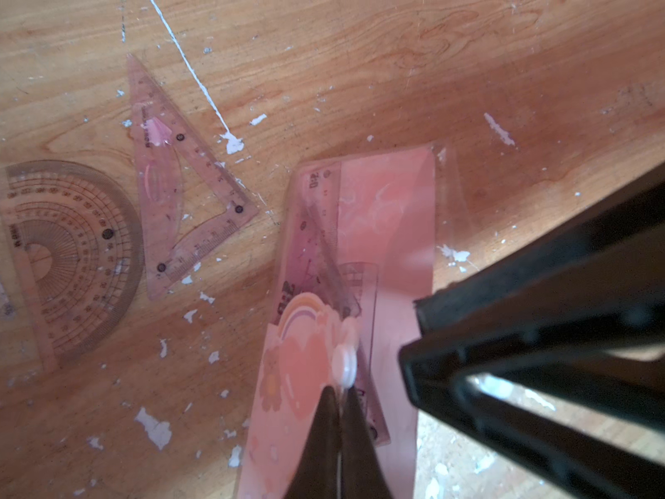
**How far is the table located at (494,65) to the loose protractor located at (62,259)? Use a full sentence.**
Measured point to point, the table located at (494,65) and the loose protractor located at (62,259) are 28.7 cm apart.

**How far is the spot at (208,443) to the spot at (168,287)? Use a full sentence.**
Measured point to point, the spot at (208,443) and the spot at (168,287) are 7.3 cm apart.

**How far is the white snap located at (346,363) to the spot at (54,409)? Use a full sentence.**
Measured point to point, the white snap located at (346,363) and the spot at (54,409) are 13.7 cm apart.

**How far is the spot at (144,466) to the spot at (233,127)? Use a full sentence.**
Measured point to point, the spot at (144,466) and the spot at (233,127) are 16.5 cm apart.

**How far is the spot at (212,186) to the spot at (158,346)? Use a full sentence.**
Measured point to point, the spot at (212,186) and the spot at (158,346) are 8.1 cm apart.

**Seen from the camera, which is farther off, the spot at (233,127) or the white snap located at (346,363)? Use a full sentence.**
Of the spot at (233,127) and the white snap located at (346,363), the more distant from the viewpoint is the spot at (233,127).

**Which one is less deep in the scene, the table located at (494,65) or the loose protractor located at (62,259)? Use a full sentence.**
Comparing the table located at (494,65) and the loose protractor located at (62,259), the smaller distance from the camera belongs to the loose protractor.

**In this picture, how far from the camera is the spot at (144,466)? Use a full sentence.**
From the look of it, the spot at (144,466) is 13.1 cm from the camera.

